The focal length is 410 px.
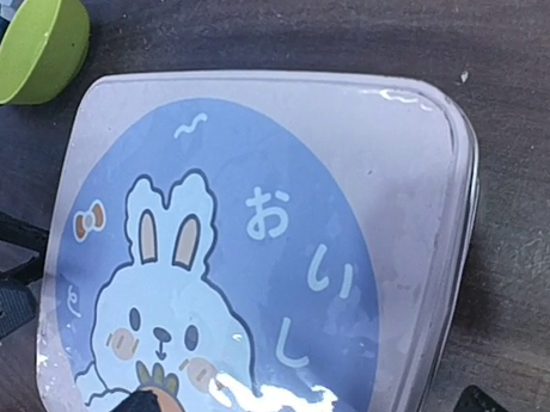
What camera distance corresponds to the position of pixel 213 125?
0.138 metres

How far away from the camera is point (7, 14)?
30.4 cm

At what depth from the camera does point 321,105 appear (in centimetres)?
11.9

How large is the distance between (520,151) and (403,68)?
0.064m

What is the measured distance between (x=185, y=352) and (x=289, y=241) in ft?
0.194

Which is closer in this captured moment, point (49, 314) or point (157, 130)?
point (157, 130)

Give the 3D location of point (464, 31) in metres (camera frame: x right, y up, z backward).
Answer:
(0.085, 0.079, -0.159)

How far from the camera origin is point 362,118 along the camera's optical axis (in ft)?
0.372

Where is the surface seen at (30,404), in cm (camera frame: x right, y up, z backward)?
(-22.3, -17.9, -29.2)

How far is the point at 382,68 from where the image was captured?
17.7 centimetres

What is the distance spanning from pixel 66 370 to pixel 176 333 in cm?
8.6

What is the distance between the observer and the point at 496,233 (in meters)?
0.144

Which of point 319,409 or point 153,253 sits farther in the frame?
point 153,253

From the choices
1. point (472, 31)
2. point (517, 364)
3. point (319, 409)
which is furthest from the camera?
point (472, 31)

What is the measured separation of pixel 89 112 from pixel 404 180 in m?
0.154

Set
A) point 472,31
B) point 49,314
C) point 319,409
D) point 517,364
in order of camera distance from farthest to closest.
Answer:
point 49,314, point 472,31, point 517,364, point 319,409

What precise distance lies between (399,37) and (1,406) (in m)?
0.476

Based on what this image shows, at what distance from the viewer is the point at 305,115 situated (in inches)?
4.75

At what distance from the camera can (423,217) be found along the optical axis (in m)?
0.105

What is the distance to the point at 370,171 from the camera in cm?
11.2

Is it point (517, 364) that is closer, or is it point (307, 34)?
point (517, 364)

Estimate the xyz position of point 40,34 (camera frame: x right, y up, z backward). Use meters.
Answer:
(-0.220, 0.157, -0.311)

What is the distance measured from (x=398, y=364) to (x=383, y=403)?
13mm
